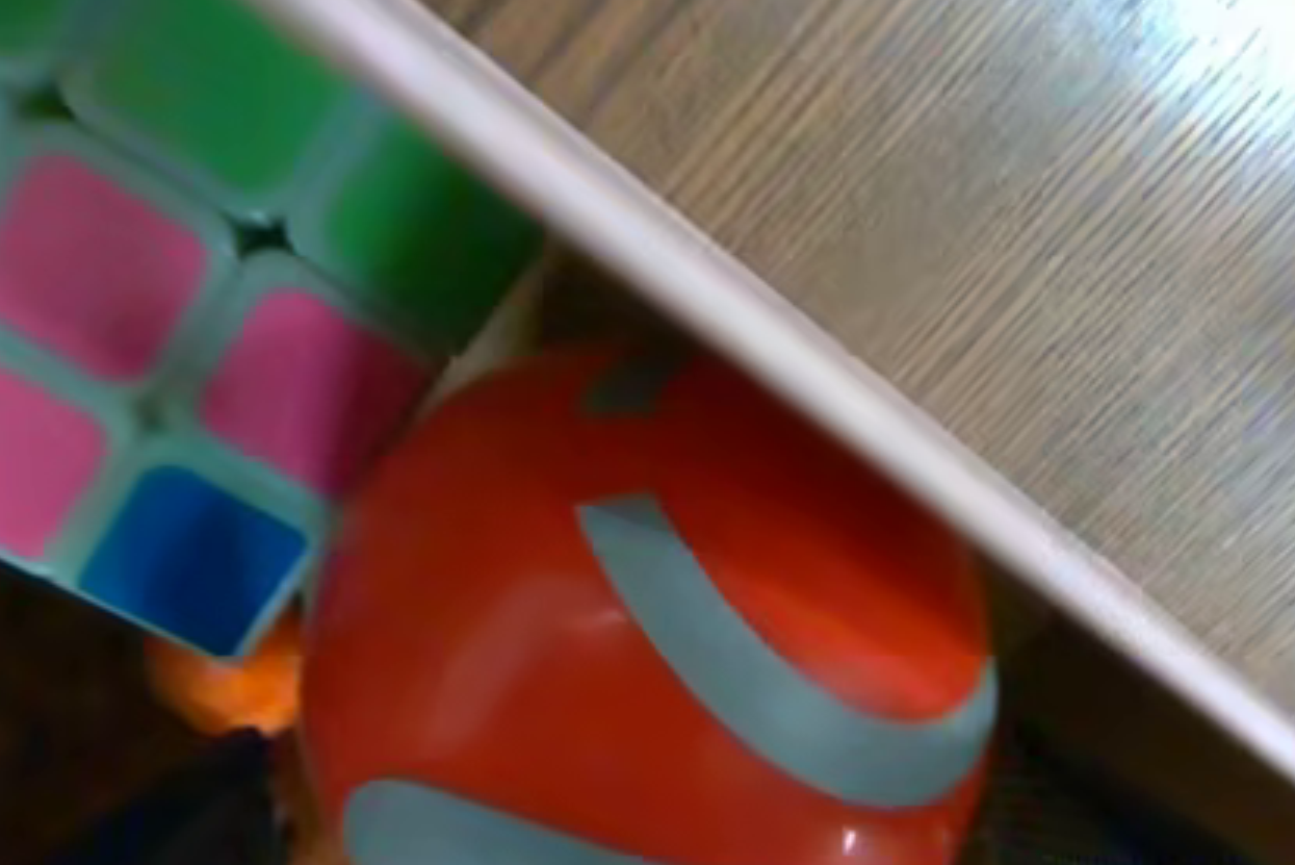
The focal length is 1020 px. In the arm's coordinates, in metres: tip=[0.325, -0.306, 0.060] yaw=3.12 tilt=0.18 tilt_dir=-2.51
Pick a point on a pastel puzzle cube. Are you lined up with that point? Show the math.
Pastel puzzle cube: pixel (92, 257)
Where the gripper would land: (575, 488)
Error right in the image ≈ -0.042 m
Error up in the image ≈ 0.049 m
Image right, in the arm's axes = (cos(yaw), sin(yaw)) = (cos(3.12), sin(3.12)) = (-1.000, 0.022)
Image up, in the arm's axes = (-sin(yaw), cos(yaw)) = (-0.022, -1.000)
Move = error right × image right + error up × image up = -0.042 × (-1.000, 0.022) + 0.049 × (-0.022, -1.000) = (0.041, -0.050) m
Target = tip + move = (0.325, -0.306) + (0.041, -0.050) = (0.366, -0.356) m
Length of the move = √(0.041² + (-0.050)²) = 0.065 m
Lined up (within 0.02 m)? 0.065 ≥ 0.02, so no
